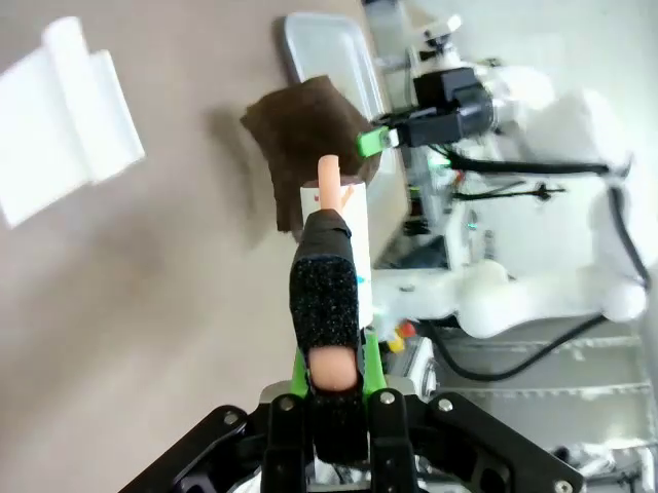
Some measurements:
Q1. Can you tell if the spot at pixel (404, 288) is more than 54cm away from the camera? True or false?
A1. True

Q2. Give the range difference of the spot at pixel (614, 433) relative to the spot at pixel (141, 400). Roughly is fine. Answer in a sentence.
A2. The spot at pixel (614, 433) is farther by 193cm.

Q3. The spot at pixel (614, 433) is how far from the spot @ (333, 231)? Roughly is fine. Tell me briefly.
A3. Best guess: 341cm.

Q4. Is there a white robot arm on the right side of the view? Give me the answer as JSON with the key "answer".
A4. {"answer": "yes"}

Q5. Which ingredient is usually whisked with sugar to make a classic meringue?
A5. Egg whites

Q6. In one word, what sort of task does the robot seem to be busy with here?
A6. Grasping

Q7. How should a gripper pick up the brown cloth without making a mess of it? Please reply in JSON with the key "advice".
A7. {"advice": "Pinch a raised fold of the cloth gently, then lift it slowly straight up so it doesn't drag or snag."}

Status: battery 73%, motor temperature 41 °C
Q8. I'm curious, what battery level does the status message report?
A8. 73%

